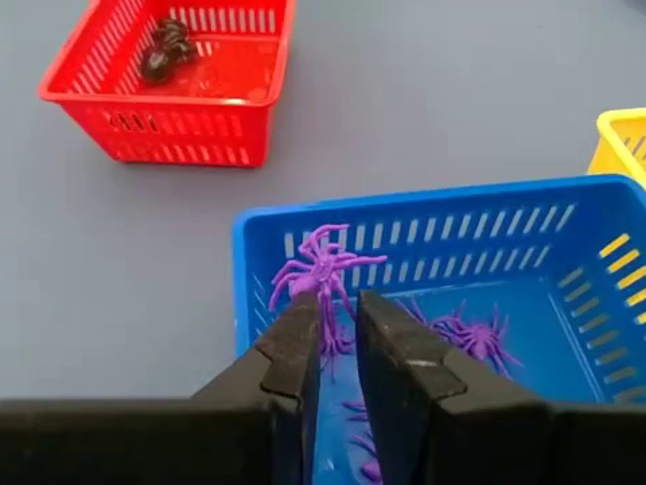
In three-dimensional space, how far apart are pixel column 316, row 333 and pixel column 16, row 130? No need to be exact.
My estimate is 276 mm.
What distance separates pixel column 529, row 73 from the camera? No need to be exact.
Estimated at 302 mm.
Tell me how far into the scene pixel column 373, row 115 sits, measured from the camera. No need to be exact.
I'd say 275 mm.
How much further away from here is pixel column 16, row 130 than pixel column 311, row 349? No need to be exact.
185 mm farther.
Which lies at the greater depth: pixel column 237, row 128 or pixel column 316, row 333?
I'd go with pixel column 237, row 128.
